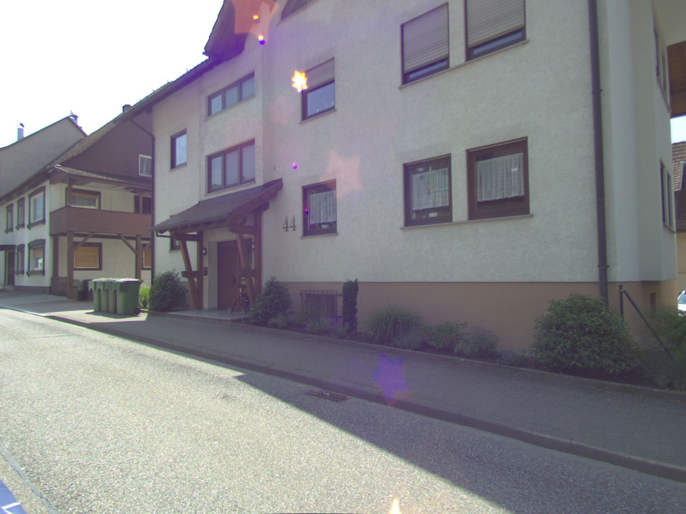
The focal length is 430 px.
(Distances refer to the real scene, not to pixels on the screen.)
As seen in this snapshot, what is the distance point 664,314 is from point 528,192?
2.50 metres

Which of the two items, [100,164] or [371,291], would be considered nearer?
[371,291]

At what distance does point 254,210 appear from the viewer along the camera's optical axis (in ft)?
34.5

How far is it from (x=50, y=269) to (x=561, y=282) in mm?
22306

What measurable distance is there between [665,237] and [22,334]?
13.9 metres

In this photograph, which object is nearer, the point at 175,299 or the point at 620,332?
the point at 620,332

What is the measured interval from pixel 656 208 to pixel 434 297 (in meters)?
4.33

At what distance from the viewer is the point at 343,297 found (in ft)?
31.7

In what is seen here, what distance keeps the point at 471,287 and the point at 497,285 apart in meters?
0.44

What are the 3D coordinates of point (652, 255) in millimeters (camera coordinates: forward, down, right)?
(8290, -28, 5690)

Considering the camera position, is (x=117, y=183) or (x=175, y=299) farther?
(x=117, y=183)

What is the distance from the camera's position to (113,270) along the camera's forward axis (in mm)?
22488

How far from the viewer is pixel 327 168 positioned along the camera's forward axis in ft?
32.9

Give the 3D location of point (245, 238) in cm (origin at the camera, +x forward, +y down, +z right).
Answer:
(1125, -48, -260)

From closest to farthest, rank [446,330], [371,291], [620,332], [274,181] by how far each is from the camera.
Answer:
[620,332], [446,330], [371,291], [274,181]

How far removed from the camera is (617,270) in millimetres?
6364

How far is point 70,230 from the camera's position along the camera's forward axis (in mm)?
18562

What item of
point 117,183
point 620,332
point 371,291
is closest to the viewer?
point 620,332

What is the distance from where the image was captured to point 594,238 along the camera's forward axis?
21.6ft

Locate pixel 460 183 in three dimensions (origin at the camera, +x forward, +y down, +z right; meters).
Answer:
(7.90, -1.30, 2.12)

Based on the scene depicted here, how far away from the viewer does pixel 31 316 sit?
14.1 meters

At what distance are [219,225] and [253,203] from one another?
1.02 meters

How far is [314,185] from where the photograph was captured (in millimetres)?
10277
